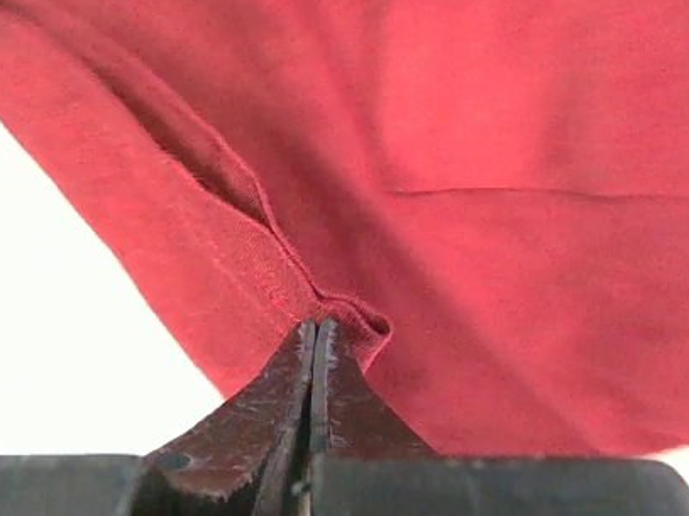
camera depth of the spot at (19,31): 19.6 cm
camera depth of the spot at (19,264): 23.0 cm
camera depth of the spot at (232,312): 21.6 cm
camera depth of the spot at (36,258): 23.0 cm
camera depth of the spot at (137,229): 21.5 cm
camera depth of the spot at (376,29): 20.1 cm
